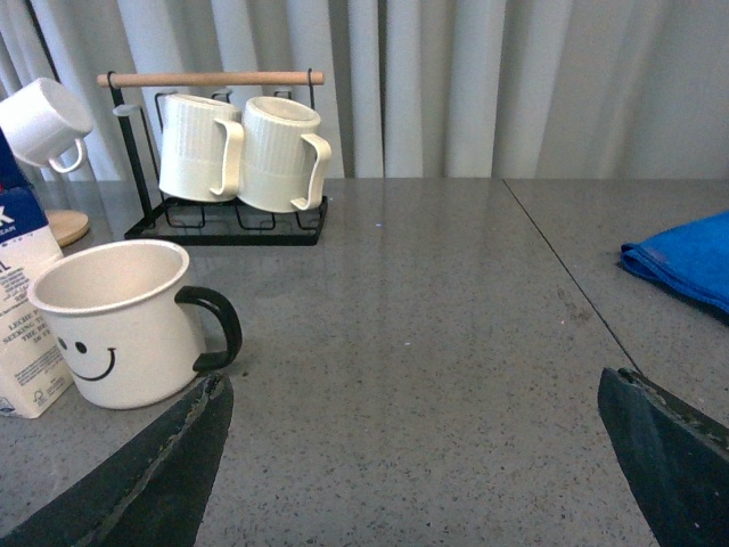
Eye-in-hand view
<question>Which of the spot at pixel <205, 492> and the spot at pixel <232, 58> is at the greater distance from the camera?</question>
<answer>The spot at pixel <232, 58></answer>
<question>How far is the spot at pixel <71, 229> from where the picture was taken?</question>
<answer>55 cm</answer>
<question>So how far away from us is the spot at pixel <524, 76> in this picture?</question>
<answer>66 cm</answer>
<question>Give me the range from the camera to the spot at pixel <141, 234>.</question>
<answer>55 cm</answer>
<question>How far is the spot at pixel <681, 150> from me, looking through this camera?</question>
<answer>72 cm</answer>
